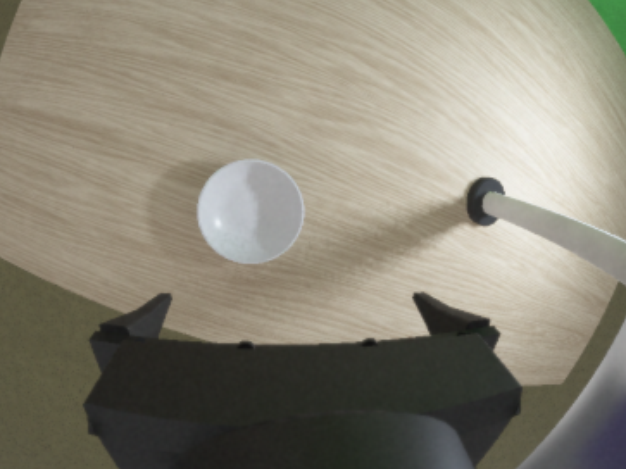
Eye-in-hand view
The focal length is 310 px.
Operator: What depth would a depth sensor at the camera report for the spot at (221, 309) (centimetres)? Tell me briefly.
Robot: Its depth is about 48.3 centimeters.
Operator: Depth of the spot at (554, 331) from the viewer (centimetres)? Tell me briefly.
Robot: Roughly 72.4 centimeters from the viewpoint.
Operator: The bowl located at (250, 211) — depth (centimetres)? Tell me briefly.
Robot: It's about 44.1 centimeters away.
